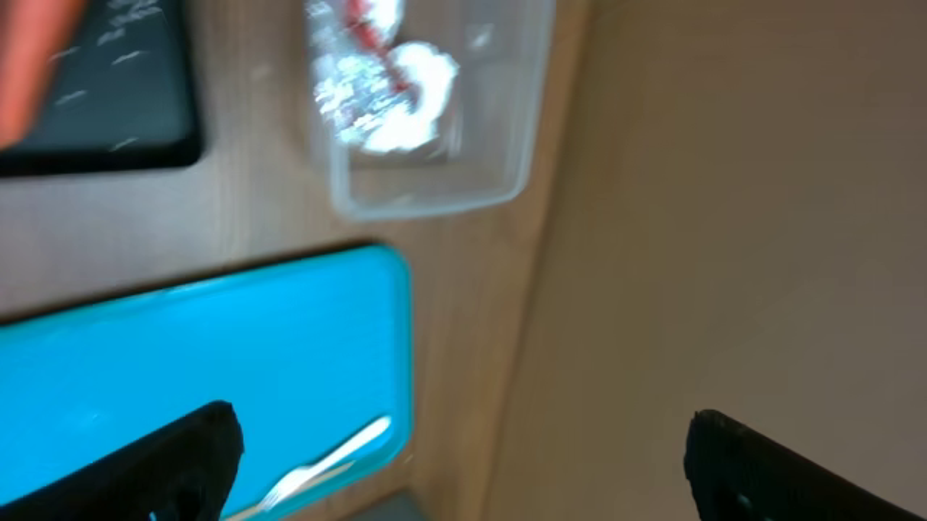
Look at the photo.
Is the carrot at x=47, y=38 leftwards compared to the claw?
yes
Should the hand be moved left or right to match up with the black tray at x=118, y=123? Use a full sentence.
For alignment with the black tray at x=118, y=123, the direction of travel is left.
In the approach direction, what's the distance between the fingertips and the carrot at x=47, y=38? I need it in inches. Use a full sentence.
Ignoring sideways offset, the carrot at x=47, y=38 is ahead of the fingertips along the tool axis by 9.4 inches.
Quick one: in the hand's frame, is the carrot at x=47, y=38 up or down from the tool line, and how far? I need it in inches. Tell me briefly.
Shift 2.7 inches up.
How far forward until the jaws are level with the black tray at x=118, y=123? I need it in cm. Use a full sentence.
Along the tool axis, the black tray at x=118, y=123 sits beyond the tool tip by 25.9 centimetres.
